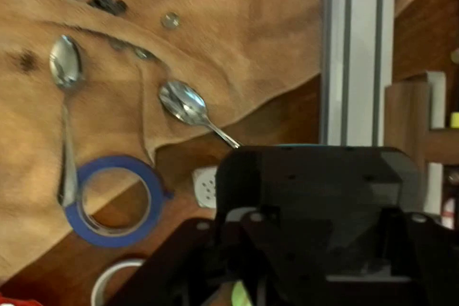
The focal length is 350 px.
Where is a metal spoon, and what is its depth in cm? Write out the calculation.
Location: (64, 57)
Endpoints: (66, 35), (66, 206)
Size in pixels = 206 - 35 = 171 px
True size: about 19.5 cm
Depth = focal length * true size / size in pixels = 350 * 19.5 / 171 = 39.9 cm
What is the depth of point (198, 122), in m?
0.43
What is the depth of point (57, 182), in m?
0.41
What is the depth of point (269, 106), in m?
0.46
